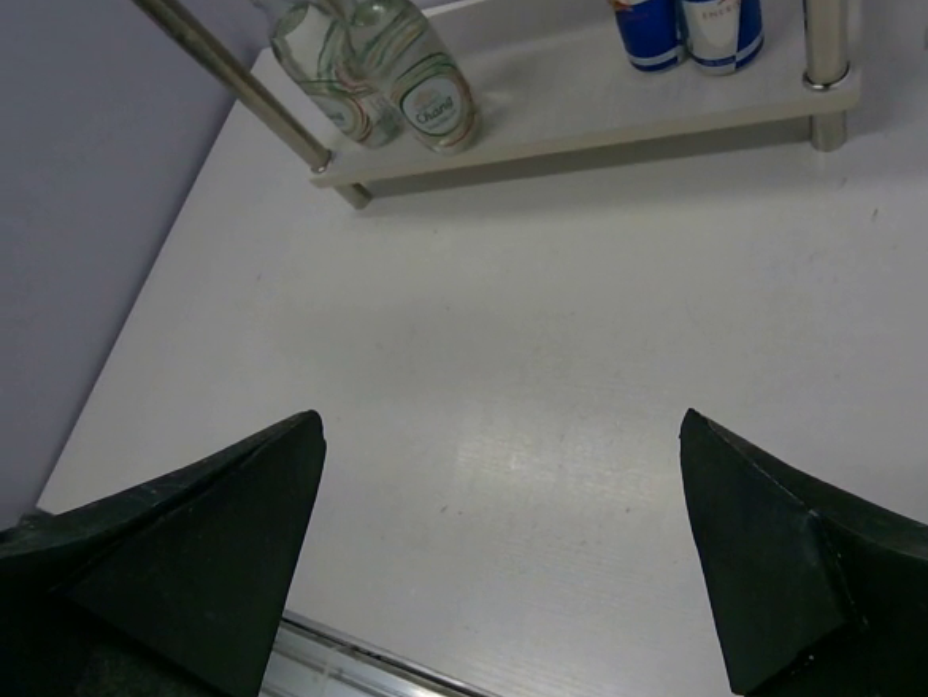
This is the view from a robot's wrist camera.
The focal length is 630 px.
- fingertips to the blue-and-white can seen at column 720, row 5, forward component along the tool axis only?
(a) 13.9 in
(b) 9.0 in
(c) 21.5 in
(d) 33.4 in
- a
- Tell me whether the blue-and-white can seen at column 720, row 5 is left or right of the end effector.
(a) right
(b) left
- a
